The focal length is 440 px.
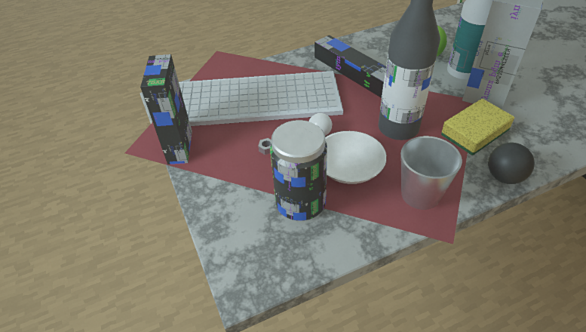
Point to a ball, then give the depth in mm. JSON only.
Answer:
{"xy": [510, 163], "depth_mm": 666}

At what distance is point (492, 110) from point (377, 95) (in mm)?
214

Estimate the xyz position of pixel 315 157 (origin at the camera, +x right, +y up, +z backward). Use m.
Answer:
(0.030, 0.012, -0.583)

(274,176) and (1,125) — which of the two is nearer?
(274,176)

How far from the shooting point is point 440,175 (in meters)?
0.688

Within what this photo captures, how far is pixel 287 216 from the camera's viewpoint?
0.669 metres

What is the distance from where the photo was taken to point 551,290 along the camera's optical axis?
58.53 inches

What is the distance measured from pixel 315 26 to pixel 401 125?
213.9 cm

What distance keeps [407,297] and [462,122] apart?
893 mm

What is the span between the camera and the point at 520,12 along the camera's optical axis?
0.702 metres

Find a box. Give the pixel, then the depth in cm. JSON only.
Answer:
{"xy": [167, 108], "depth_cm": 67.8}

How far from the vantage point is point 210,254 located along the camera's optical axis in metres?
0.639

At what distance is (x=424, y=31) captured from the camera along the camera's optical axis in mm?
644

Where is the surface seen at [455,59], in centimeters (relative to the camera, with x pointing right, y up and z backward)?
(33.1, 21.8, -89.3)

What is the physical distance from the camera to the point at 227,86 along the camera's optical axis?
0.891 meters

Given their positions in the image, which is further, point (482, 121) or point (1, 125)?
point (1, 125)

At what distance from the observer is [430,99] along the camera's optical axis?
86.5 centimetres

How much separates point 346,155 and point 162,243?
3.712 ft
